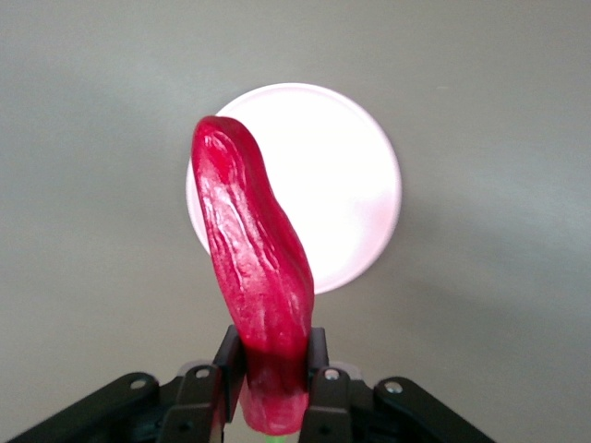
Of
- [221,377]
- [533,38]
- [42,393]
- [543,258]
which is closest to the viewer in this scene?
[221,377]

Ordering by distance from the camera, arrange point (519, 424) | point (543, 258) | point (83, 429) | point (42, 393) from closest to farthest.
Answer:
1. point (83, 429)
2. point (543, 258)
3. point (519, 424)
4. point (42, 393)

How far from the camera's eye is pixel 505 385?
36.4 centimetres

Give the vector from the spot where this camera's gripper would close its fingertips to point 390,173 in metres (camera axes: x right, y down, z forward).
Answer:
(0.094, -0.109, 0.161)

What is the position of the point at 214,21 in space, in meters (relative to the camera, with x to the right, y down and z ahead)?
(-0.080, -0.196, 0.341)

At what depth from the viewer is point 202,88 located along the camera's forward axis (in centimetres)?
35.2

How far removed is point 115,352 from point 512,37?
20.38 inches

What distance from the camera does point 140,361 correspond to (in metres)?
0.409

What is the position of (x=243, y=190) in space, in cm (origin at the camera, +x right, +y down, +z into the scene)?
(-1.9, -1.2, 12.1)

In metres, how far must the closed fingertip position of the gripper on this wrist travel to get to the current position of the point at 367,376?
0.251

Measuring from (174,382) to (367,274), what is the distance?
26.7 centimetres

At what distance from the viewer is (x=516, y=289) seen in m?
0.348

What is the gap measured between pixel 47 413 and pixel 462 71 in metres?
0.600

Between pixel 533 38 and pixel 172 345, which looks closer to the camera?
pixel 533 38

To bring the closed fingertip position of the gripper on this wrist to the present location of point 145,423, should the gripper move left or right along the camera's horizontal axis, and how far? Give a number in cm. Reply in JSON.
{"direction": "left", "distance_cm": 3.5}

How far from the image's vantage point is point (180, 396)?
0.103 m

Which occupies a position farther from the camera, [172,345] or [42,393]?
[42,393]

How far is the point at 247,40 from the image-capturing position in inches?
13.39

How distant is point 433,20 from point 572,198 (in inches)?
8.18

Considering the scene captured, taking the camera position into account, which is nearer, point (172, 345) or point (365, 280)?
point (365, 280)

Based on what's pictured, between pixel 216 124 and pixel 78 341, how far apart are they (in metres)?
0.410

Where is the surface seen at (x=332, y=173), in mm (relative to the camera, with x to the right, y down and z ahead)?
(33, -51, 345)

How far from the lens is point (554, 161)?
325 millimetres

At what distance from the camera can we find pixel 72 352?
41.8cm

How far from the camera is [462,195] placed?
340 mm

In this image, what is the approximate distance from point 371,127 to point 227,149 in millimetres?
226

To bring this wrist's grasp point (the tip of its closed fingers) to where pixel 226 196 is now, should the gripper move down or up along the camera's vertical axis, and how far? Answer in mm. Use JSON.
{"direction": "up", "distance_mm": 72}
